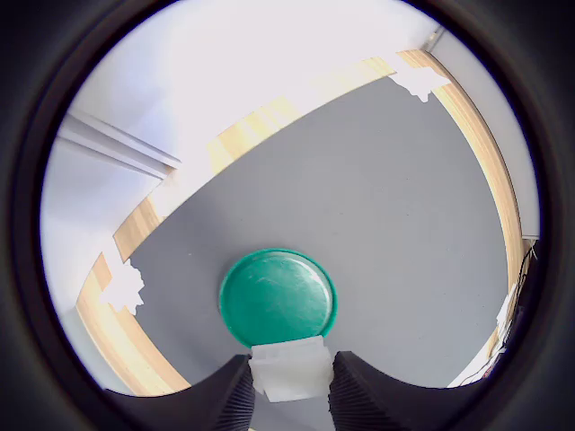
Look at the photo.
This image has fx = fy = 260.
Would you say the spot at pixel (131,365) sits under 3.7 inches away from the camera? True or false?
False.
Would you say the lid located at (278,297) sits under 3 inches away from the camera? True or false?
False.
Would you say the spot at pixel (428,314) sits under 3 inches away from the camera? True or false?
False.
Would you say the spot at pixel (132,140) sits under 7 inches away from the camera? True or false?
True.
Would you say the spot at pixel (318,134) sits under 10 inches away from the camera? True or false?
True.
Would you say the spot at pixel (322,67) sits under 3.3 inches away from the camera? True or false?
False.
